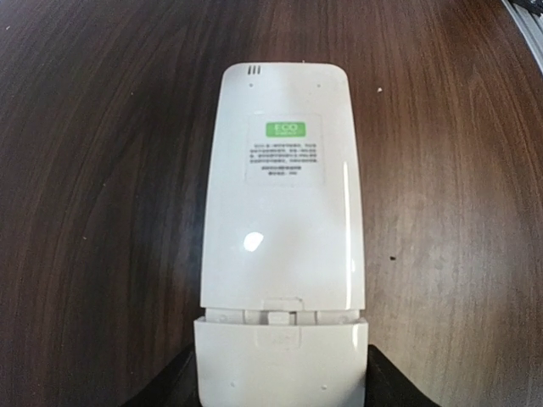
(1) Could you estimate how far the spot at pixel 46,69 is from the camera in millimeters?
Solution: 146 mm
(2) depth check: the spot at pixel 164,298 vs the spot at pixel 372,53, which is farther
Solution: The spot at pixel 372,53
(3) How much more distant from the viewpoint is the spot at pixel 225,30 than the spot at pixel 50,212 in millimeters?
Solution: 31 mm
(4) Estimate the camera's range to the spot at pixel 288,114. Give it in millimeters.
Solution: 106 mm
